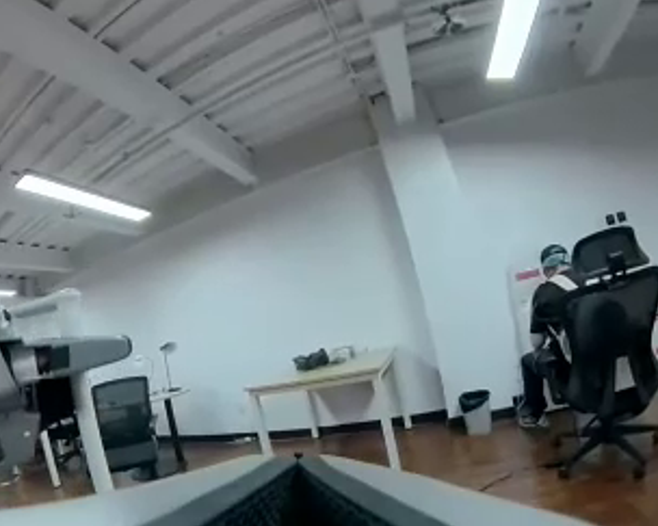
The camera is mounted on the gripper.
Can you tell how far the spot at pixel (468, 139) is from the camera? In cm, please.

Roughly 283.3 centimeters.

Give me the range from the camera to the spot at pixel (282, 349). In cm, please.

Roughly 311.7 centimeters.

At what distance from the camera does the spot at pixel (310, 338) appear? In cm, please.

It's 305.3 centimeters away.

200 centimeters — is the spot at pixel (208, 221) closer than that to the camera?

no

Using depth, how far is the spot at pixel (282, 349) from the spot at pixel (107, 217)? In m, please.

It comes to 2.443 meters.

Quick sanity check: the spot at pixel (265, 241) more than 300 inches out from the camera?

no

